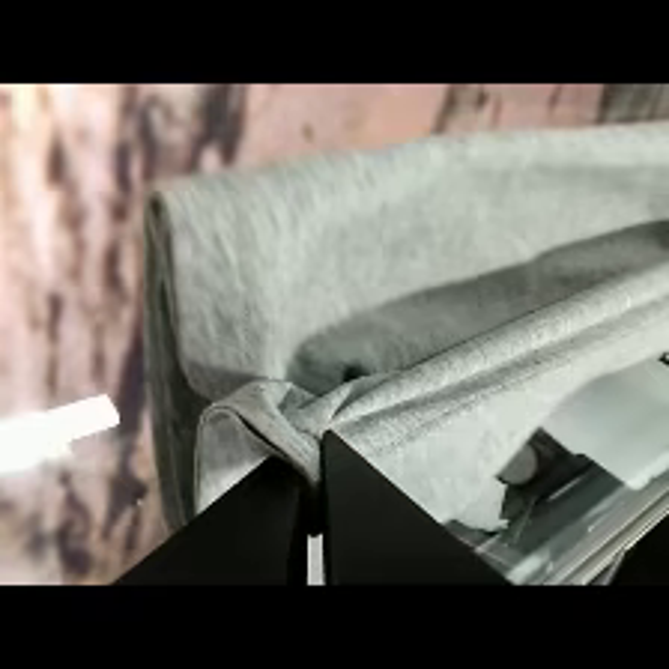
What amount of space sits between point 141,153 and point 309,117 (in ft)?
0.200

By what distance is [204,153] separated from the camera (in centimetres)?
22.4

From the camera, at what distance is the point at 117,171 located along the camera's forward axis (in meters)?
0.210

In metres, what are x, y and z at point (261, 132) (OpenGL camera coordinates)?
(-0.016, 0.069, -0.233)

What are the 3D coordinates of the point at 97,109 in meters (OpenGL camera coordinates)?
(-0.059, 0.065, -0.196)

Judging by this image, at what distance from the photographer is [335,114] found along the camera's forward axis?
0.247 meters

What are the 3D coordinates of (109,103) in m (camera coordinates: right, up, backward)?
(-0.056, 0.067, -0.197)

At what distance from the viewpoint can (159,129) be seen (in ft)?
0.691

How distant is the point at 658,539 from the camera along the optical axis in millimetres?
730

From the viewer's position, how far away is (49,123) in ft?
0.625

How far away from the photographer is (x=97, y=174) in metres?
0.206

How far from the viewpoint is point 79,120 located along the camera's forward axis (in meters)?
0.195

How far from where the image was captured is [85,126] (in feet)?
0.645

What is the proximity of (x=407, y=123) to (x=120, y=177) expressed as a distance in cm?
11.4

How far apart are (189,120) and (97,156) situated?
1.19 inches
